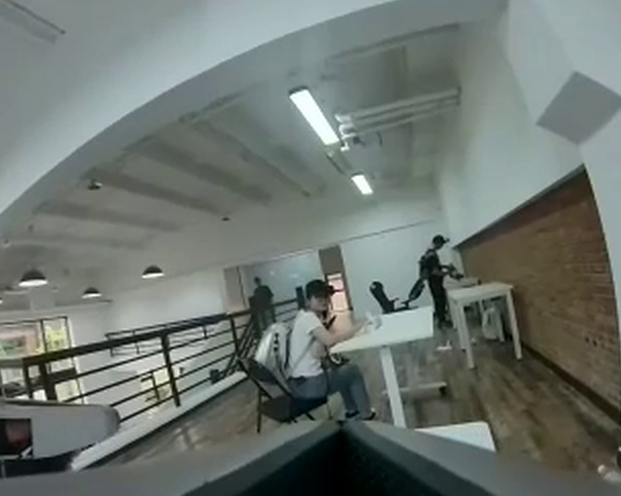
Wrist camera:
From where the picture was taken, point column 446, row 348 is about 2.87 m away.
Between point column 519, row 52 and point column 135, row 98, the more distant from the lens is point column 135, row 98.
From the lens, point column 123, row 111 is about 1.30 m away.
